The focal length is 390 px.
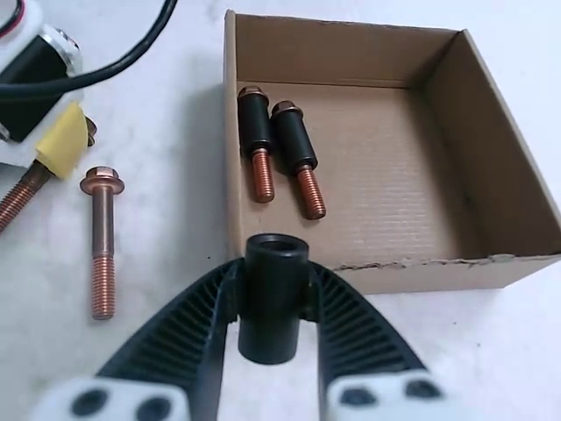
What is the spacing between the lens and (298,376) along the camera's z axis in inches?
7.00

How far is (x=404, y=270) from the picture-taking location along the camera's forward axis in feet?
0.557

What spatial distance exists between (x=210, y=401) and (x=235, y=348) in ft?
0.306

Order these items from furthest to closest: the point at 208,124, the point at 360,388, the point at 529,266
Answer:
1. the point at 208,124
2. the point at 529,266
3. the point at 360,388

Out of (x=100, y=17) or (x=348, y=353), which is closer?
(x=348, y=353)

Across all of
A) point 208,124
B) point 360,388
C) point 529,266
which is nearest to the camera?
point 360,388

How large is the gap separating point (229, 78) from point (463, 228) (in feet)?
0.506

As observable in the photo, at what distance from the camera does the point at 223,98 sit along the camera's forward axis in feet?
0.837

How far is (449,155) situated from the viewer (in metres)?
0.256

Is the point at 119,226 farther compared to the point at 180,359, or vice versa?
the point at 119,226

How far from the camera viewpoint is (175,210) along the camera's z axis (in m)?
0.210

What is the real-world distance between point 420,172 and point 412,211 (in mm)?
31

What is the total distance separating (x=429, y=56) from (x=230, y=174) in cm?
16.6

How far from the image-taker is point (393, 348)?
9.0 centimetres

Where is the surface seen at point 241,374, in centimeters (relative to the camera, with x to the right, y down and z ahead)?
(-2.1, 7.2, 17.5)

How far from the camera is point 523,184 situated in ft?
0.658

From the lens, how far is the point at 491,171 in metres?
0.222

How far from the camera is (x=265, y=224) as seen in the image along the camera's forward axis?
0.695ft

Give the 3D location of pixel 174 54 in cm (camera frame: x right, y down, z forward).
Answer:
(-7.7, -10.5, 26.8)

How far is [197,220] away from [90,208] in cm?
5.4

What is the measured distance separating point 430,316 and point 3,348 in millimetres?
196

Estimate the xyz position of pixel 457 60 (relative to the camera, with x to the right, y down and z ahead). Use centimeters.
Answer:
(10.6, -9.4, 25.0)
